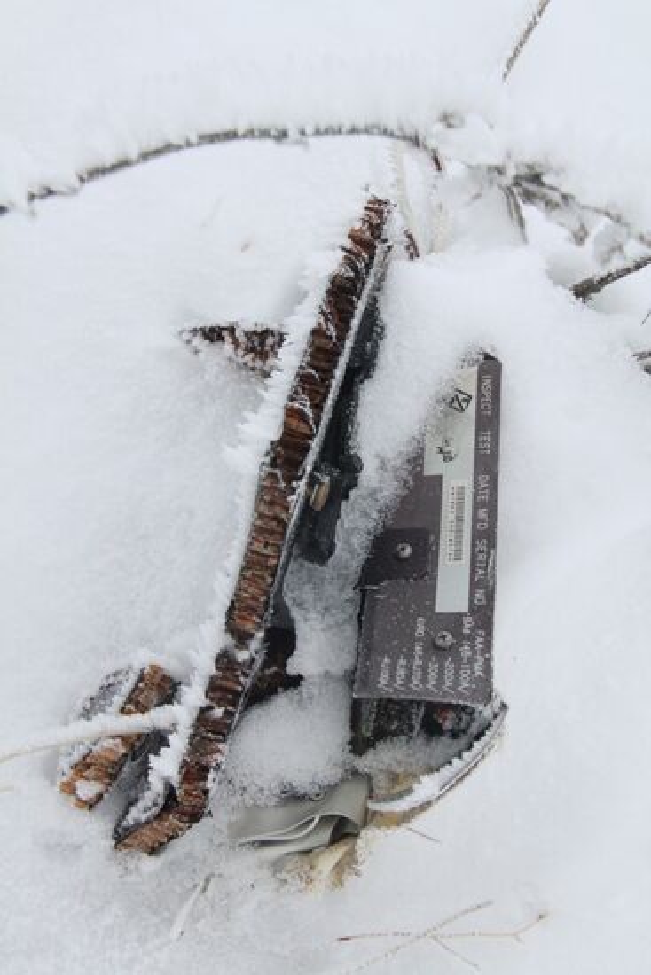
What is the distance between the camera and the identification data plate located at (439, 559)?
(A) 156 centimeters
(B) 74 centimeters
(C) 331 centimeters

B

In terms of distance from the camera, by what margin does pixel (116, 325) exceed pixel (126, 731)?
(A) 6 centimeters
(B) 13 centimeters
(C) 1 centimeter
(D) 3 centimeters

B

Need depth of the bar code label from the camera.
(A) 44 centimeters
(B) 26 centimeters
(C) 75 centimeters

C

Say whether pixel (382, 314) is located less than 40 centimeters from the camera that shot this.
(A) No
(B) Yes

A

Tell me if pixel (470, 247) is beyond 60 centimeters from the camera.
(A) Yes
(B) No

A

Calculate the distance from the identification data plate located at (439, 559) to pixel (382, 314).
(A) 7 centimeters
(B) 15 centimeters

B

